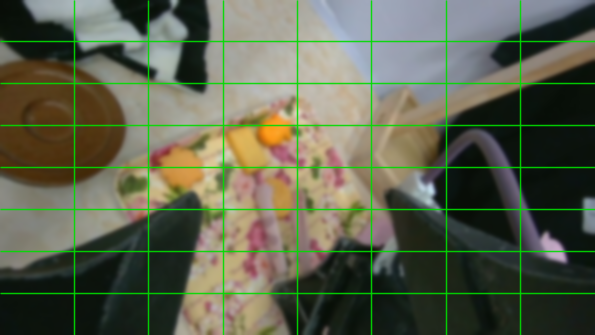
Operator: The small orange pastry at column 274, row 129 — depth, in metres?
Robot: 0.422 metres
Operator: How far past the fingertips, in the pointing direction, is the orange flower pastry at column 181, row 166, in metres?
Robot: 0.118 metres
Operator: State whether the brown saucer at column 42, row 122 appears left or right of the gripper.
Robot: left
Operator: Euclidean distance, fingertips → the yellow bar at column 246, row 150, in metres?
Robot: 0.248 metres
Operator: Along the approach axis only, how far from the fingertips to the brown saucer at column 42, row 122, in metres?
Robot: 0.109 metres
